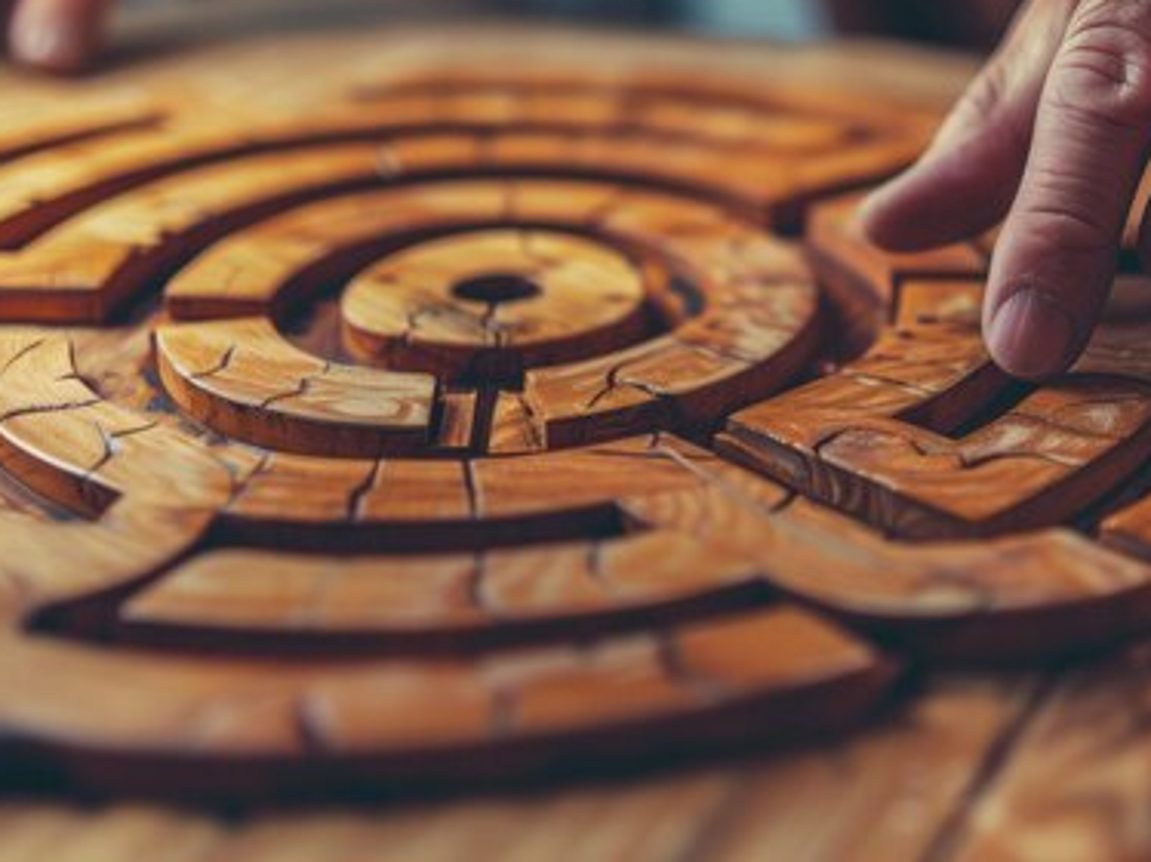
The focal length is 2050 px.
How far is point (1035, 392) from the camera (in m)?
0.387
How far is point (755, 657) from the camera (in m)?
0.304
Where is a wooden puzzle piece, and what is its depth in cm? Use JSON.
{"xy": [930, 438], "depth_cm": 36.4}
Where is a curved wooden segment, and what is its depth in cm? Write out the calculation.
Pixel: (435, 595)
Edges: (121, 614), (755, 577)
Apparent span = √((755 − 121)² + (614 − 577)²) = 635 px
True span ≈ 9.7 cm
Distance from the camera = focal length × true span / apparent span = 2050 × 9.7 / 635 = 31.3 cm
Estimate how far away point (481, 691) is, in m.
0.297
